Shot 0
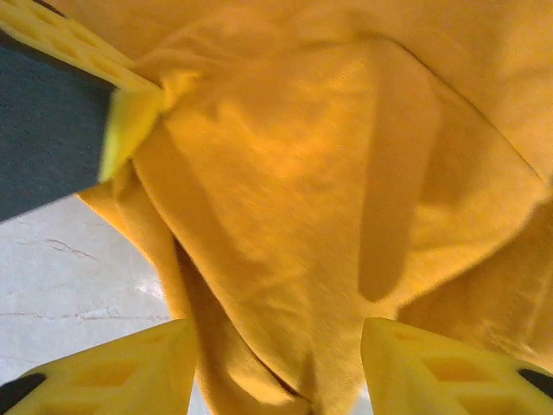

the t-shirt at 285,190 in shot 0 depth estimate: 12cm.
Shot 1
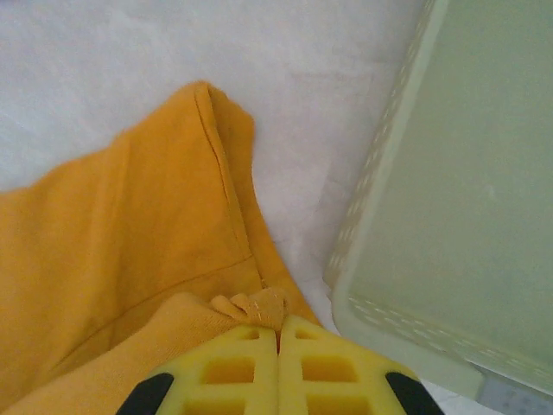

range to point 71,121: 22cm.
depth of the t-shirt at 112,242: 19cm.
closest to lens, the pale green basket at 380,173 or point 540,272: The pale green basket at 380,173.
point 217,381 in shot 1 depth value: 7cm.
